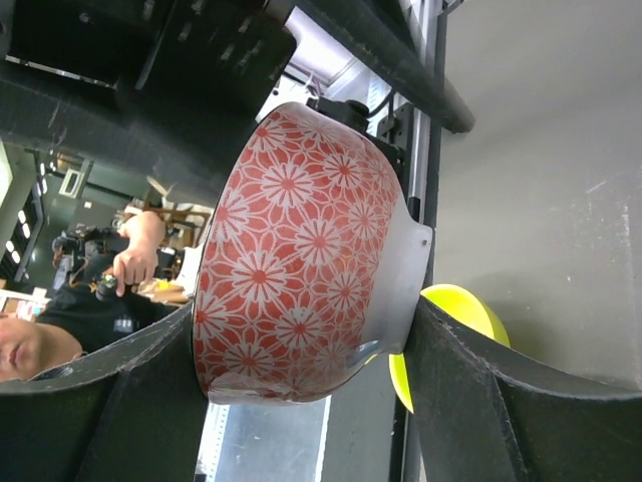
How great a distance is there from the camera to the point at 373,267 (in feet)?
0.37

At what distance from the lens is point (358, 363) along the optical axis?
12.3 cm

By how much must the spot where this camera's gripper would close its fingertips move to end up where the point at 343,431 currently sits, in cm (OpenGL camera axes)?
(3.1, -20.7, -32.7)

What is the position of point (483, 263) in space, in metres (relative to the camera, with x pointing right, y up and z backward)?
(0.158, -0.019, -0.381)

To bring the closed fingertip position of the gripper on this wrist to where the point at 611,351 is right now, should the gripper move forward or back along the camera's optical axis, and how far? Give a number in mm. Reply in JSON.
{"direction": "forward", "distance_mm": 120}

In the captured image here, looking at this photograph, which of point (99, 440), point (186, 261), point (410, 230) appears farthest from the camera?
point (186, 261)

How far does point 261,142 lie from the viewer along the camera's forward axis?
0.11 metres

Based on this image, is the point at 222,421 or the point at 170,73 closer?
the point at 170,73

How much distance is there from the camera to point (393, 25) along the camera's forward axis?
0.389 ft

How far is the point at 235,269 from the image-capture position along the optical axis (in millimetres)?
101

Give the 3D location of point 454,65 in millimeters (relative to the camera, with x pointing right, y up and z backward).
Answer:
(175, 233, -510)

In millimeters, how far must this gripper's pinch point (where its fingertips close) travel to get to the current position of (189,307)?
47

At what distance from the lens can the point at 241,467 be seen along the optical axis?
66.7 cm

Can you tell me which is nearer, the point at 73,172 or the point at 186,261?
the point at 186,261

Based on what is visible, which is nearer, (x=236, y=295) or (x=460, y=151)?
(x=236, y=295)

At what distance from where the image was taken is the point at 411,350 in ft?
0.41

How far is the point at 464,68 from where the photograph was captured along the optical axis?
1.608ft

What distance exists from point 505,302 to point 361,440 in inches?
9.05

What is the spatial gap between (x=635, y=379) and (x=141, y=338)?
0.991ft

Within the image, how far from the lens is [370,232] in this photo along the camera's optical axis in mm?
113

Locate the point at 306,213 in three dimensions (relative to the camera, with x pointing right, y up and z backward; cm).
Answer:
(-0.4, 0.8, -10.6)

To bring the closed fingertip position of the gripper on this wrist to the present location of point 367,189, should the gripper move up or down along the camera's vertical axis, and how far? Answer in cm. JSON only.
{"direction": "up", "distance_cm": 3.6}

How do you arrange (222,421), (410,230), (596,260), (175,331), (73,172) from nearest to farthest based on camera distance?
(175,331) → (410,230) → (596,260) → (222,421) → (73,172)

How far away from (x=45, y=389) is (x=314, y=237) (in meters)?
0.07

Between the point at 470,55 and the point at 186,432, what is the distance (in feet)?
1.74

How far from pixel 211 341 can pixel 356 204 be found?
0.06 m

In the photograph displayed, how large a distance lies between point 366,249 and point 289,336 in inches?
1.27
